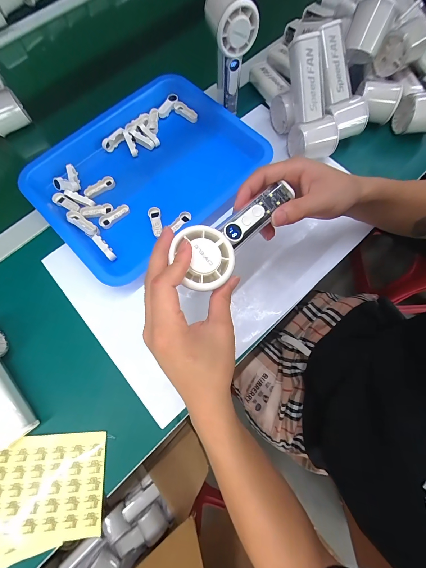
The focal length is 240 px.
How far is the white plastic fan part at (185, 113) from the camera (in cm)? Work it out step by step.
Edges: (174, 105), (197, 120)
Actual size ≈ 4.9 cm
Apparent size = √((197 - 174)² + (120 - 105)²) = 27 px
Depth = focal length × actual size / apparent size = 240 × 4.9 / 27 = 43.6 cm
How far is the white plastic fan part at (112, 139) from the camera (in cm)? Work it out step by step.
Edges: (102, 148), (124, 129)
Actual size ≈ 4.7 cm
Apparent size = √((124 - 102)² + (148 - 129)²) = 29 px
Depth = focal length × actual size / apparent size = 240 × 4.7 / 29 = 38.9 cm
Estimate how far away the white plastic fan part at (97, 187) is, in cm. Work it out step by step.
Edges: (84, 195), (114, 180)
Actual size ≈ 5.4 cm
Apparent size = √((114 - 84)² + (195 - 180)²) = 34 px
Depth = focal length × actual size / apparent size = 240 × 5.4 / 34 = 38.1 cm
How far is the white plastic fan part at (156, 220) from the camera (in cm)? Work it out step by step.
Edges: (151, 207), (159, 236)
Actual size ≈ 4.7 cm
Apparent size = √((159 - 151)² + (236 - 207)²) = 30 px
Depth = focal length × actual size / apparent size = 240 × 4.7 / 30 = 37.6 cm
